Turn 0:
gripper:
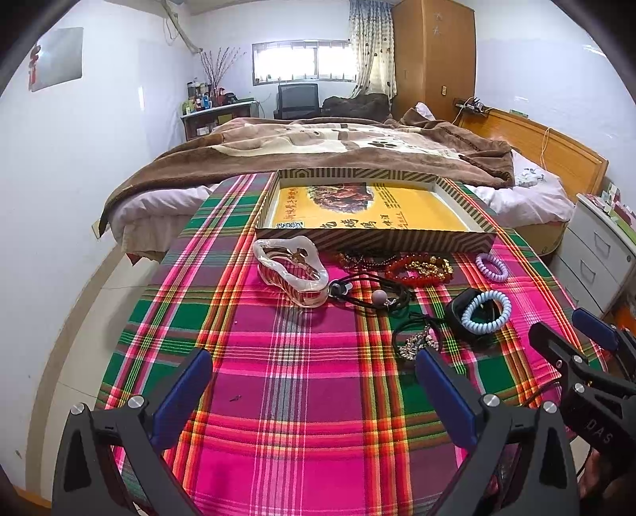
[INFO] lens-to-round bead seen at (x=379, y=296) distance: 21.9 centimetres.
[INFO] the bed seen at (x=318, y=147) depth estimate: 87.0 centimetres.
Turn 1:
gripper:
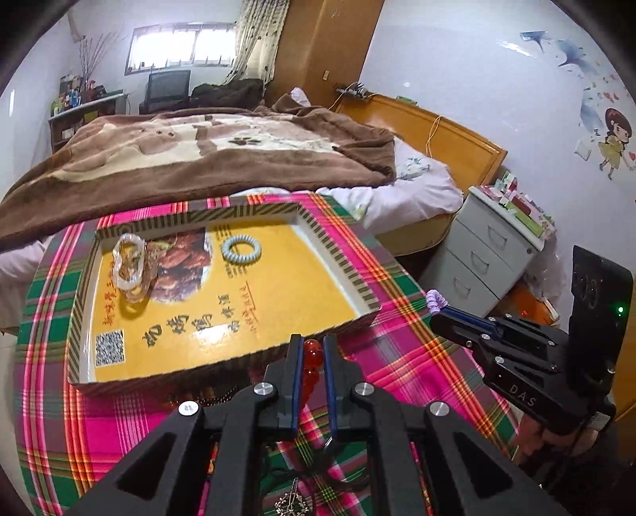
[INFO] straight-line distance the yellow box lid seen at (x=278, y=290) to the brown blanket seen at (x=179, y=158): 63.0 centimetres.
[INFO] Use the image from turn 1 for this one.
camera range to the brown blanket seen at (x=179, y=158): 61.0 centimetres.
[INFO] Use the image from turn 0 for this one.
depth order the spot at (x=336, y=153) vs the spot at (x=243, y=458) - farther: The spot at (x=336, y=153).
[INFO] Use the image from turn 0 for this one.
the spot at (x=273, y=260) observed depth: 22.4 centimetres.
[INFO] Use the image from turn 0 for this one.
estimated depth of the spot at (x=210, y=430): 13.9 centimetres.
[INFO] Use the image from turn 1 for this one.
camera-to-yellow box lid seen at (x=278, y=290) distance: 28.6 centimetres.
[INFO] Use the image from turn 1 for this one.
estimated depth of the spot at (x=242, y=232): 34.8 centimetres.
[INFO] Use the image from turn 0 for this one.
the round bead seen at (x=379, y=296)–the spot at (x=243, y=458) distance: 17.6 centimetres.
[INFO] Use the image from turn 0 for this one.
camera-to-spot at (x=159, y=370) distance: 17.1 centimetres.
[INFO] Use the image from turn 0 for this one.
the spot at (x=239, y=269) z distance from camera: 27.1 centimetres.
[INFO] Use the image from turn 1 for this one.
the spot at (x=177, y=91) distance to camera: 151.1 centimetres.
